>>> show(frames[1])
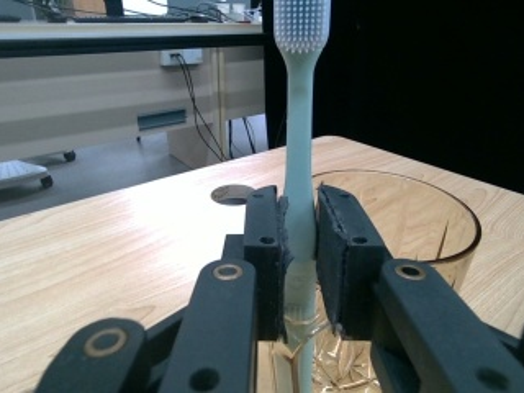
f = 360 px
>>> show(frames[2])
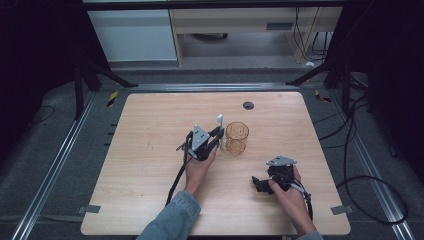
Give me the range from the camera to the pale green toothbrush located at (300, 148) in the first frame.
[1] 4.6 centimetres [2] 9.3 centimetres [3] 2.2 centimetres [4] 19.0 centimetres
2
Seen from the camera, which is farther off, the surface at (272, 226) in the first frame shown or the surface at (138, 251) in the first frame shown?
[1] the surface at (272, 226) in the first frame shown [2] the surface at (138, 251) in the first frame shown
2
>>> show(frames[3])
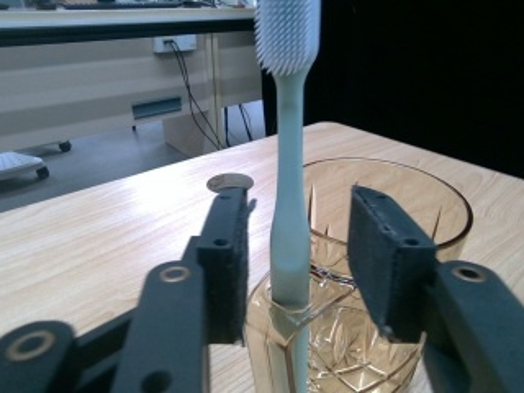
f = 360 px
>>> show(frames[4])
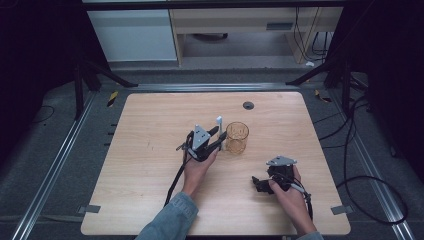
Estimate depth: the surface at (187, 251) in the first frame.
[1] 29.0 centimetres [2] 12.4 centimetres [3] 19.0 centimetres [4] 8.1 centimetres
1
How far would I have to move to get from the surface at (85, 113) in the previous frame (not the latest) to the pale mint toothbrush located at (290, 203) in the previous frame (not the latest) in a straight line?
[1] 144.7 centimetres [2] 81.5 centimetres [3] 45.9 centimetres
1
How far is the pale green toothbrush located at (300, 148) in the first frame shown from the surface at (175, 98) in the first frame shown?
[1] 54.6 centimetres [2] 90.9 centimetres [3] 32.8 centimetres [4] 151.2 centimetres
4
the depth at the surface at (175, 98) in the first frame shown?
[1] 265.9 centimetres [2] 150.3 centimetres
2
